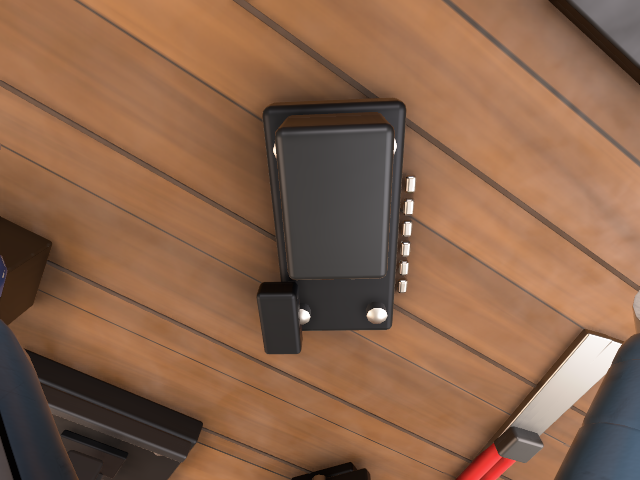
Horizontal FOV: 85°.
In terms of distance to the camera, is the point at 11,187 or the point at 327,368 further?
the point at 327,368

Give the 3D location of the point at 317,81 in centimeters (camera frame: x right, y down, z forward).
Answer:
(-0.2, -10.4, 23.1)

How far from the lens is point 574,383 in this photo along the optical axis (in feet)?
1.104

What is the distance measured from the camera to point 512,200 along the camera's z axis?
0.261m

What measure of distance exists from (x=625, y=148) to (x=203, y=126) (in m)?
0.295

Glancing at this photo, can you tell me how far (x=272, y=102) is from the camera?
23.7 cm

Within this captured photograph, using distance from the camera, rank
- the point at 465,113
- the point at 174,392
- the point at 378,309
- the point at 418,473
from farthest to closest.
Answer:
the point at 418,473
the point at 174,392
the point at 378,309
the point at 465,113

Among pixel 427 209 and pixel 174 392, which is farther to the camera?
pixel 174 392

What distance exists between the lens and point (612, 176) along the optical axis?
253 millimetres

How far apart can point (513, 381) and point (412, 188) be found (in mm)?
238

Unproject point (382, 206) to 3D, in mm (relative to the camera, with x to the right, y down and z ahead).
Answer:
(33, -18, 186)

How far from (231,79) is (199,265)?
0.151m

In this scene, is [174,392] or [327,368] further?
[174,392]

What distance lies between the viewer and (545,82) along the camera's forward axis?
22.6 centimetres

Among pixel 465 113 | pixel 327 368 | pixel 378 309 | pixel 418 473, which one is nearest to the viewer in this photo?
pixel 465 113

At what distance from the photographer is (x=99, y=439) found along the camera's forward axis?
0.372 m

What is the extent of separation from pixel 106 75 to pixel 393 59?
18.9cm

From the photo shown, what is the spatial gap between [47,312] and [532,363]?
0.463 m

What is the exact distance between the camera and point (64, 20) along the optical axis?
219mm

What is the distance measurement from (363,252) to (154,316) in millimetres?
229

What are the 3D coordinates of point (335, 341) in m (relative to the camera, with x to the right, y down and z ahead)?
(0.015, 0.097, 0.333)

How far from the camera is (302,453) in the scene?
414 millimetres

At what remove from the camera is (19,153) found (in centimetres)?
25.9
